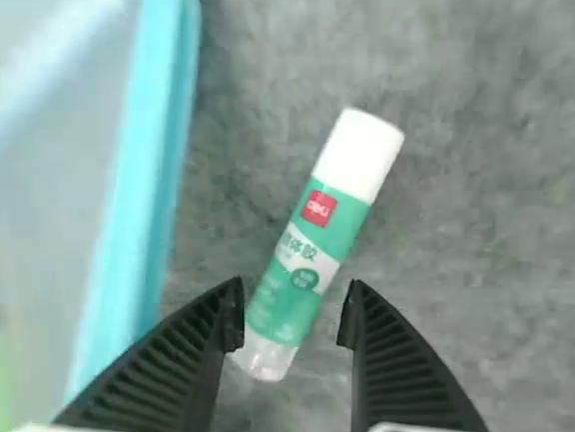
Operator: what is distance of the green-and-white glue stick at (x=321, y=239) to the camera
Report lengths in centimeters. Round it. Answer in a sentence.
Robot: In this image, the depth of the green-and-white glue stick at (x=321, y=239) is roughly 13 centimeters.
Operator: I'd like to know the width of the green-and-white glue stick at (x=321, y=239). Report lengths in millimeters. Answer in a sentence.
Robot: The physical width of the green-and-white glue stick at (x=321, y=239) comes out to 20 millimeters.
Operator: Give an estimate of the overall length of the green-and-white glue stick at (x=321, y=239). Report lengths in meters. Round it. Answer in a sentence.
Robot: Along its longest axis, the green-and-white glue stick at (x=321, y=239) measures 0.08 meters.
